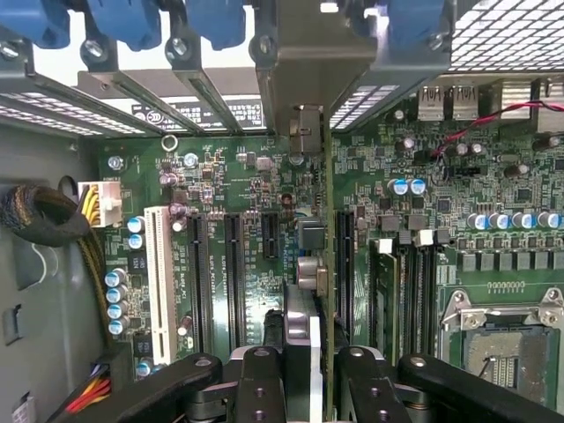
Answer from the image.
The vector from the spot at [167, 210] to the motherboard at [221, 176] has a length of 0.034 m.
The camera is separated from the motherboard at [221, 176] by 0.193 m.
Measured from the camera, the spot at [93, 188] is 0.169 m away.
When the spot at [380, 24] and the spot at [532, 307] are compared by distance to the camera, the closer is the spot at [380, 24].
